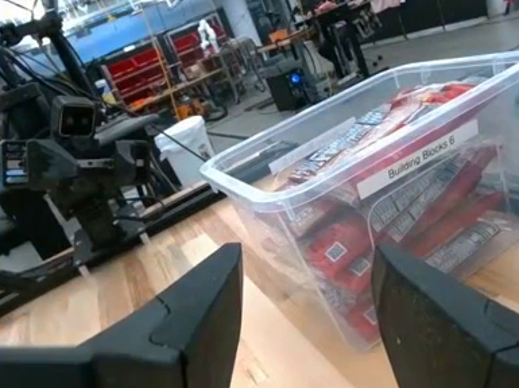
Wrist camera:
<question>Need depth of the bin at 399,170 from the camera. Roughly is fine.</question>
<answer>30 cm.</answer>
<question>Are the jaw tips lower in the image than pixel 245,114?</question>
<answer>Yes.</answer>
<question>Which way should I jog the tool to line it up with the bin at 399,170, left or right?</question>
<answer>Right.</answer>
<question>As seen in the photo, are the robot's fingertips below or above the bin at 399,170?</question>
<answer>Below.</answer>
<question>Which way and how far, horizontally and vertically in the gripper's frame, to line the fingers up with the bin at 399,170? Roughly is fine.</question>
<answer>Right 8 cm, then down 4 cm.</answer>
